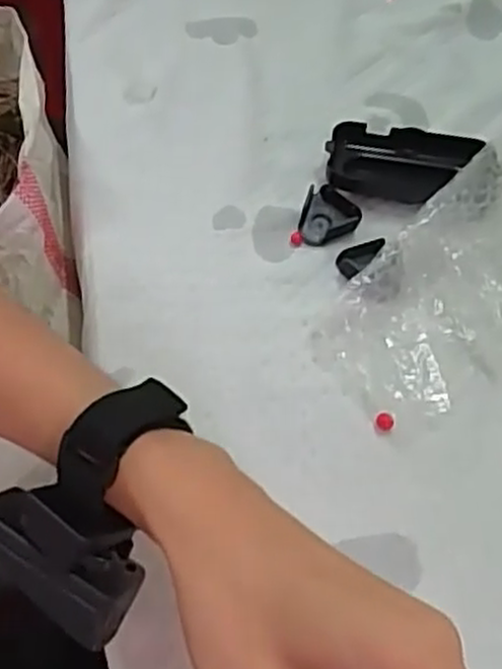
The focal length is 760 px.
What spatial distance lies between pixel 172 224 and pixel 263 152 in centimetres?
8.8

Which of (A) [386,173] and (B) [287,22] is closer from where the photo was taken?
(A) [386,173]

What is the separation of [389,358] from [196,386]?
0.109 metres

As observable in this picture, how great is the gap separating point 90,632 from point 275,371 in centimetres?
17.1

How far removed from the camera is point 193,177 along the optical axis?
494 mm

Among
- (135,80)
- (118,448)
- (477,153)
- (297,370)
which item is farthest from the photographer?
(135,80)

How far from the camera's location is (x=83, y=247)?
18.01 inches

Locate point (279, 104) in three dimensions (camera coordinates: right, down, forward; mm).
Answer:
(21, -166, 533)

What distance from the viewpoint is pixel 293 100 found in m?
0.537

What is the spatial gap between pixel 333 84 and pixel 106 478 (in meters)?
0.374

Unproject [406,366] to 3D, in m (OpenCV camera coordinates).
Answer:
(0.085, 0.016, 0.426)

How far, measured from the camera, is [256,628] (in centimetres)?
25.5

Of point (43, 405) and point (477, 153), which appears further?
point (477, 153)

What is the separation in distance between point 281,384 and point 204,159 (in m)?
0.173

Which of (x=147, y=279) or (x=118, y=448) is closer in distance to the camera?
(x=118, y=448)

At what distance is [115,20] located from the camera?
0.576 metres

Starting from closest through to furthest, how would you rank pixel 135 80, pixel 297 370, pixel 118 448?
pixel 118 448 → pixel 297 370 → pixel 135 80

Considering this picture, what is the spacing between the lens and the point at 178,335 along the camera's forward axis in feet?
1.402

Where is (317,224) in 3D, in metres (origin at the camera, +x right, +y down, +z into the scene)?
(0.043, -0.071, 0.480)

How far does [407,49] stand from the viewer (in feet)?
1.917

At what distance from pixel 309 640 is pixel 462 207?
27.8 cm

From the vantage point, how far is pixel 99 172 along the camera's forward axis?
0.490 m

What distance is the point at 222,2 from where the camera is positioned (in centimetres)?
60.0
